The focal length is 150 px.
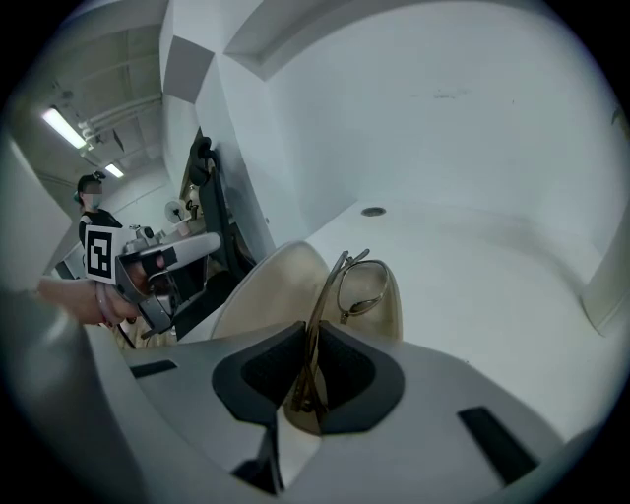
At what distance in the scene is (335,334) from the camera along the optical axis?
84 millimetres

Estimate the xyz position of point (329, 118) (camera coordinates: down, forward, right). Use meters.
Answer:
(-0.424, 0.390, 0.047)

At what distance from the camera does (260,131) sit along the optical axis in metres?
0.47

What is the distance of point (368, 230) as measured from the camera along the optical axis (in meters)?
0.32

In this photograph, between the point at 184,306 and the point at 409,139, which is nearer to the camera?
the point at 409,139

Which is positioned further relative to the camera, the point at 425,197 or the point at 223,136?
the point at 223,136

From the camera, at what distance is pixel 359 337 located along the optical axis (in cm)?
7.8

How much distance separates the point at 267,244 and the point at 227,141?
48.7cm

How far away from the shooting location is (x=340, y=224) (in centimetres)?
37.0

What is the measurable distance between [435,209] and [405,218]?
0.355 ft

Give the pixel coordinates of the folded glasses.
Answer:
(367, 283)

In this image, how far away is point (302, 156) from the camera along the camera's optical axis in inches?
21.13

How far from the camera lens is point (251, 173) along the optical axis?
0.50m

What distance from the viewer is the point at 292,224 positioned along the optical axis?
691mm

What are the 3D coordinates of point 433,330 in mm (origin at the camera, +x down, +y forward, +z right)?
(88, 123, 128)

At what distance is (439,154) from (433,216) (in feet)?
0.54

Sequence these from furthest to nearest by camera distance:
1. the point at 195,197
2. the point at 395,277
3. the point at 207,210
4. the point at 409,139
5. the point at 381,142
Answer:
the point at 195,197, the point at 207,210, the point at 381,142, the point at 409,139, the point at 395,277

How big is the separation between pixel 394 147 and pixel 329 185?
0.27 m
